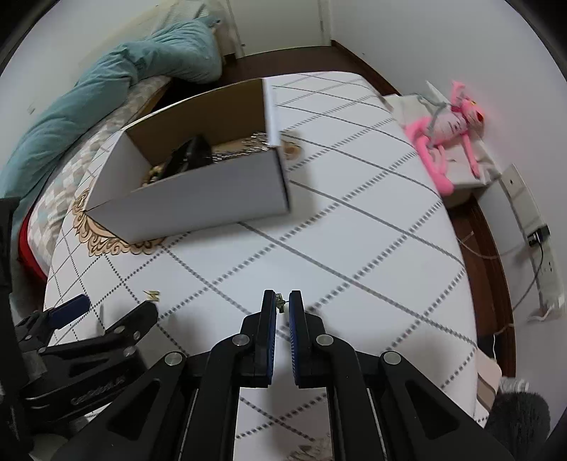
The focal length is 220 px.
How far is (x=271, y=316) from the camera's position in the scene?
0.088 meters

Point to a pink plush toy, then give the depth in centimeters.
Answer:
(446, 127), 45.0 centimeters

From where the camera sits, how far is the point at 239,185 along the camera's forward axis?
143 millimetres

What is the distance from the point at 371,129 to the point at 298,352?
242 millimetres

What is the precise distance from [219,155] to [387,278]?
0.670 ft

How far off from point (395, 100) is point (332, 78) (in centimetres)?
47.8

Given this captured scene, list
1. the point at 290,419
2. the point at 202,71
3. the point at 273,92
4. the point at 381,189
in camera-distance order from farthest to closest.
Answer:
1. the point at 202,71
2. the point at 273,92
3. the point at 381,189
4. the point at 290,419

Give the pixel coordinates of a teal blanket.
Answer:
[106, 92]

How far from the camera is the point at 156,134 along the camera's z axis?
20.1 centimetres

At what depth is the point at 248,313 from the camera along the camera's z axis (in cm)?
15.1

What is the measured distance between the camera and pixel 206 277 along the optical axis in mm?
167

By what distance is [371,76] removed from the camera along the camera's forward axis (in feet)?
3.416

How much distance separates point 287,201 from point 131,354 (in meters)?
0.147

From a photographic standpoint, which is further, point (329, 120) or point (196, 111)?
point (329, 120)

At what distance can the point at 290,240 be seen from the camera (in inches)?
6.71

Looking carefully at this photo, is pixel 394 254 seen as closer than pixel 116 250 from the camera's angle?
Yes

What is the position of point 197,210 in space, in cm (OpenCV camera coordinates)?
(-6.6, -2.4, 16.2)

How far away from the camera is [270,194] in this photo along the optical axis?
15.6cm

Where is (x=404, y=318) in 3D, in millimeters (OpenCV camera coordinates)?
(87, 55, 131)
